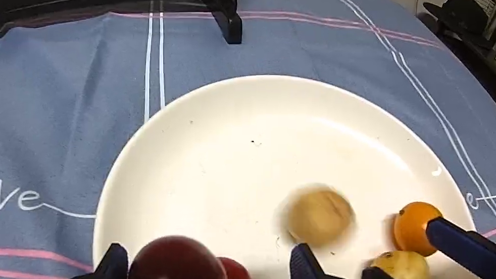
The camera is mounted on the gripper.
How far off is the white plate at (258, 130) from the tan fruit at (319, 216), in inches? Roughly is fine.
4 inches

At what distance from the camera does the tan fruit at (319, 216) appear, in inches? Roughly is fine.
6 inches

